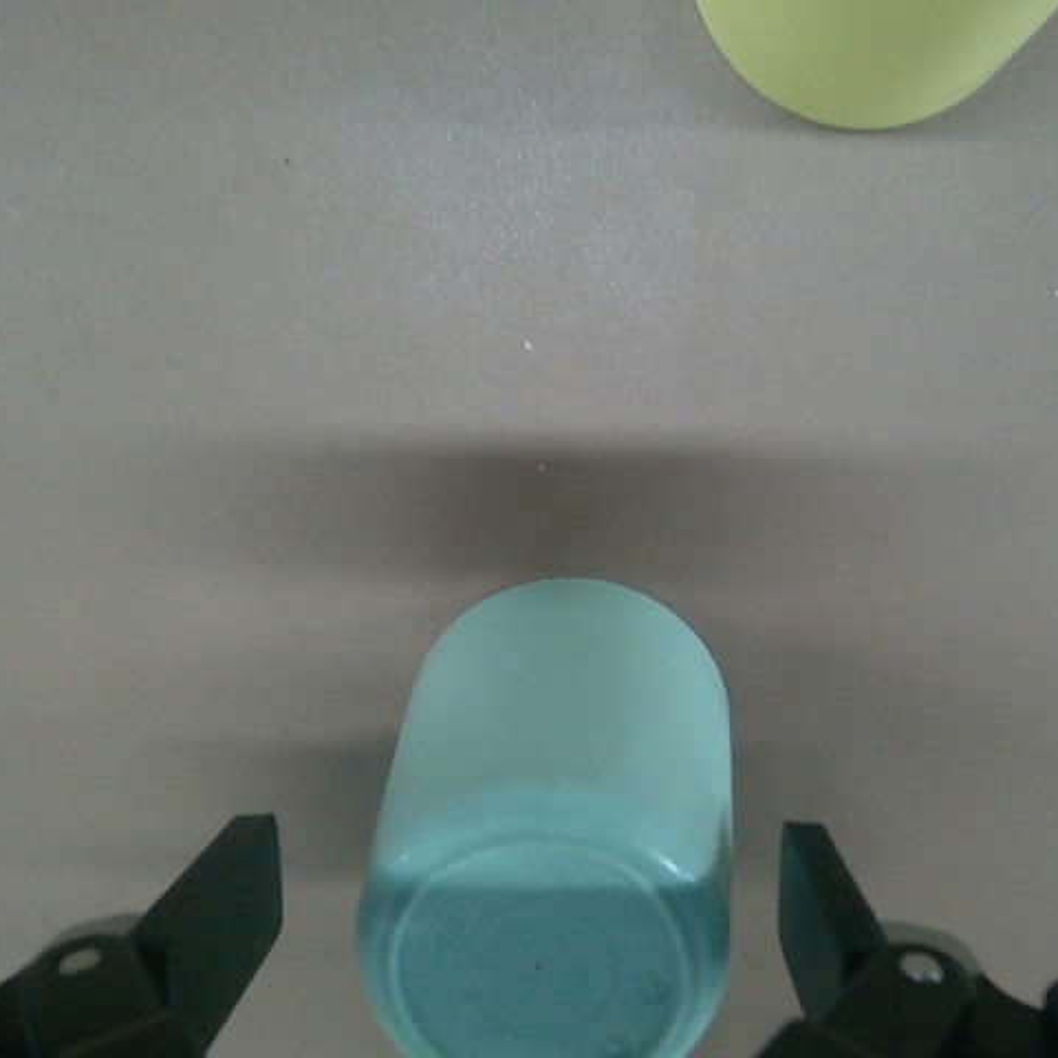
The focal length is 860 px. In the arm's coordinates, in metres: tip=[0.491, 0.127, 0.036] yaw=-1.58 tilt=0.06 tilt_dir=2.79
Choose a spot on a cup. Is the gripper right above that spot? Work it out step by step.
Cup: at (549, 827)
Where the gripper would land: (537, 842)
Gap right in the picture ≈ 0.006 m
Gap up in the picture ≈ 0.028 m
Picture right, in the arm's axes = (cos(yaw), sin(yaw)) = (cos(-1.58), sin(-1.58)) = (-0.009, -1.000)
Picture up, in the arm's axes = (-sin(yaw), cos(yaw)) = (1.000, -0.009)
Move = gap right * picture right + gap up * picture up = 0.006 * (-0.009, -1.000) + 0.028 * (1.000, -0.009) = (0.028, -0.006) m
New position = tip + move = (0.491, 0.127) + (0.028, -0.006) = (0.519, 0.121) m
Length of the move = sqrt(0.028^2 + (-0.006)^2) = 0.029 m
Lined up (within 0.02 m)? 0.029 >= 0.02, so no
